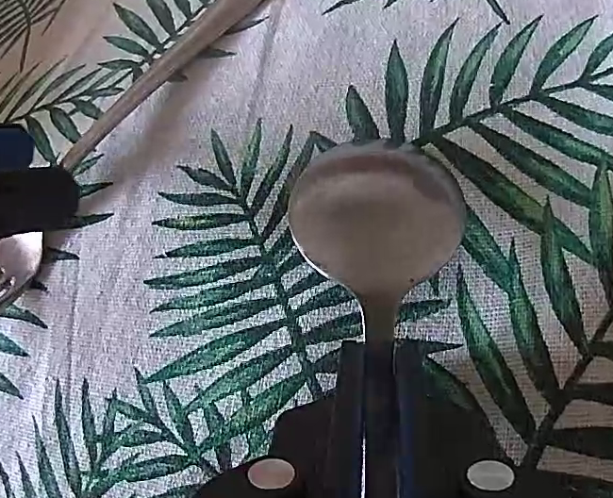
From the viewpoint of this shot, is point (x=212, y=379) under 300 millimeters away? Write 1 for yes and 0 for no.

1

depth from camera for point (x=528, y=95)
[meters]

Around 0.15 meters

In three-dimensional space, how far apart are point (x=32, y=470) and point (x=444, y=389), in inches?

Around 5 inches

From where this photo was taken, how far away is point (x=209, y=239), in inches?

Around 6 inches

